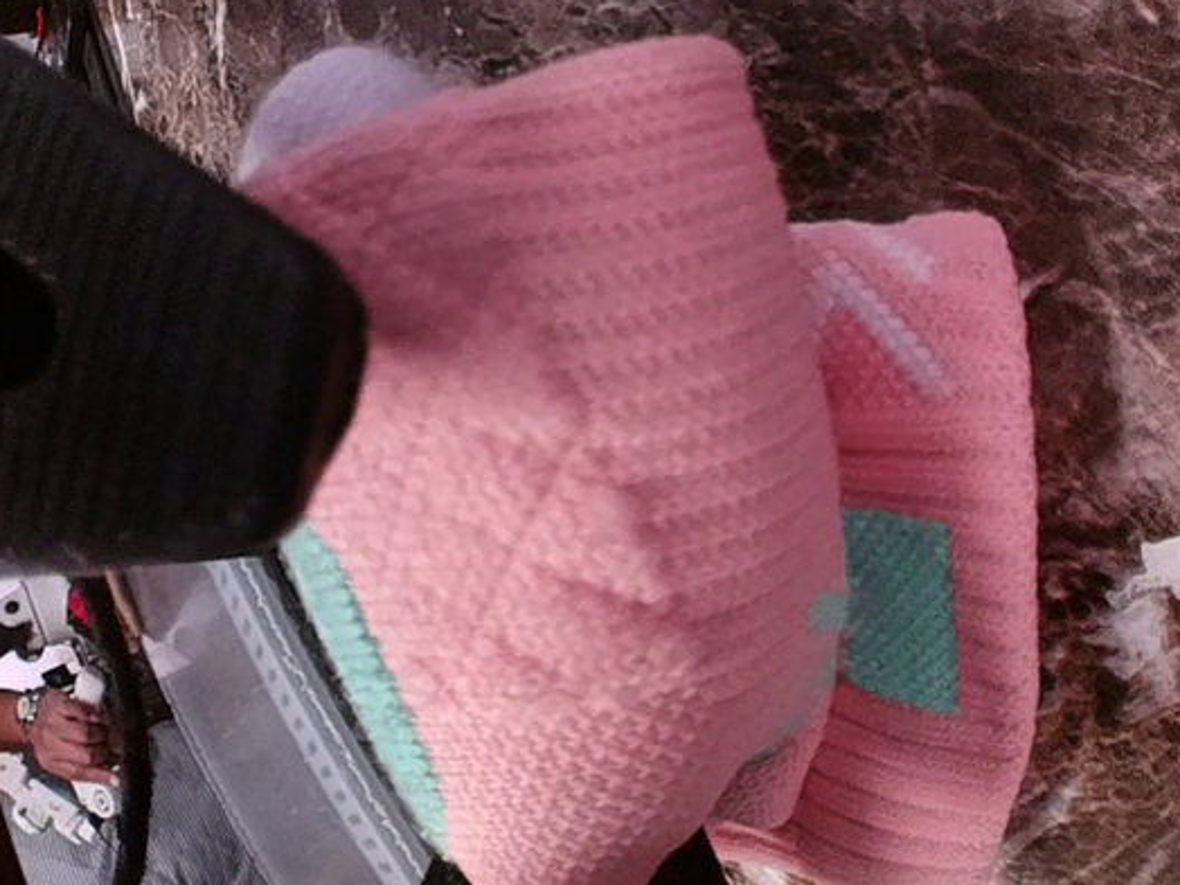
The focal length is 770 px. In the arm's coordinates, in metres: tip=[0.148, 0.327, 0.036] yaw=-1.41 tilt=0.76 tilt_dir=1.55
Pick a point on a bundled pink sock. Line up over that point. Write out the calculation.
Bundled pink sock: pixel (584, 600)
Spot straight below the gripper: (704, 708)
Error right in the image ~ 0.022 m, ignoring height (the point only appears left of the landing spot because of the viewpoint)
Error up in the image ~ 0.053 m
Image right, in the arm's axes = (cos(yaw), sin(yaw)) = (cos(-1.41), sin(-1.41)) = (0.160, -0.987)
Image up, in the arm's axes = (-sin(yaw), cos(yaw)) = (0.987, 0.160)
Move = error right * image right + error up * image up = 0.022 * (0.160, -0.987) + 0.053 * (0.987, 0.160) = (0.056, -0.013) m
New position = tip + move = (0.148, 0.327) + (0.056, -0.013) = (0.204, 0.314) m
Distance to move = sqrt(0.056**2 + (-0.013)**2) = 0.057 m
Lined up before the move (within 0.02 m)? 0.057 >= 0.02, so no
